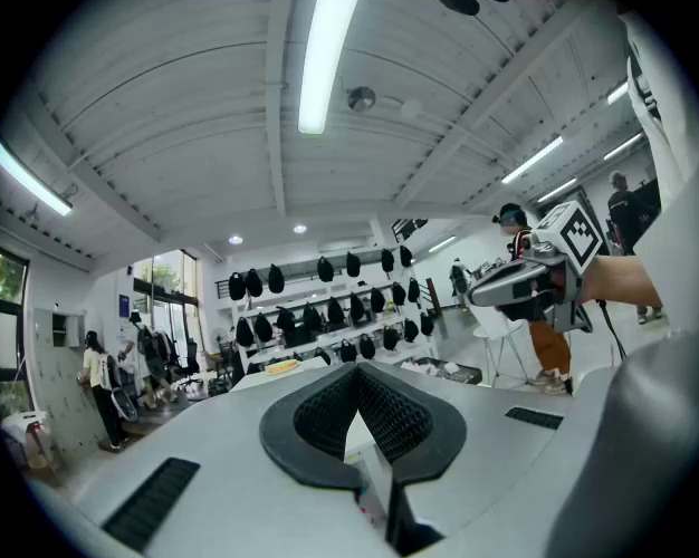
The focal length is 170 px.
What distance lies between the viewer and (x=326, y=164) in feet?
5.820

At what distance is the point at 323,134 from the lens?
1.368 metres

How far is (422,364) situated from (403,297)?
2.497ft

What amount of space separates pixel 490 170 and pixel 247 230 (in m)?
4.283

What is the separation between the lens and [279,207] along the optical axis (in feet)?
6.541

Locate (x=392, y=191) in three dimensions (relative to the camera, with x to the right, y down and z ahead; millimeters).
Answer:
(710, -1463, 2584)

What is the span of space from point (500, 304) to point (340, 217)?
2633 millimetres

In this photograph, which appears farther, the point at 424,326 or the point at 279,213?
the point at 279,213

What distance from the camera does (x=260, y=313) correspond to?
1.412 meters

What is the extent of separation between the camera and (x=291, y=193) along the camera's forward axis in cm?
209.4

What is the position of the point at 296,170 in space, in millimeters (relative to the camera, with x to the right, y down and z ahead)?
(-621, -1270, 1733)

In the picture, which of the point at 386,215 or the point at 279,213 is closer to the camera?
the point at 279,213

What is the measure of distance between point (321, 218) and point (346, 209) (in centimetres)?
43.9

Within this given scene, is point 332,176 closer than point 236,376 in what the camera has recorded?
No

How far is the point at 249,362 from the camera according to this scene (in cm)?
128.1

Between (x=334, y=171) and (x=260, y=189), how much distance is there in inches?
37.07

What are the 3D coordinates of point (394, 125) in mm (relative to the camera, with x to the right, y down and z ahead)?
(467, -1622, 1386)

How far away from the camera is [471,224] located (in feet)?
14.362

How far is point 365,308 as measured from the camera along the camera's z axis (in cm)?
201.4

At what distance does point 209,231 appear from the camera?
1.973 m

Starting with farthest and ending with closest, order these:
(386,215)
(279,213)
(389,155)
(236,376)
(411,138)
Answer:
(386,215) → (279,213) → (389,155) → (411,138) → (236,376)

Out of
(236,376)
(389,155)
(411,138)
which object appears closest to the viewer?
(236,376)

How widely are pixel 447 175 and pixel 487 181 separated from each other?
121.9 centimetres
